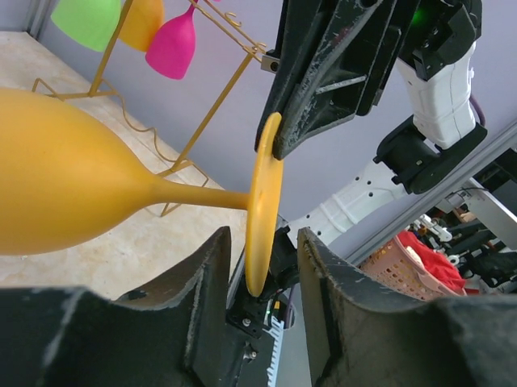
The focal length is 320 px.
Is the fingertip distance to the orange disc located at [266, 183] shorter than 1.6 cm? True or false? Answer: False
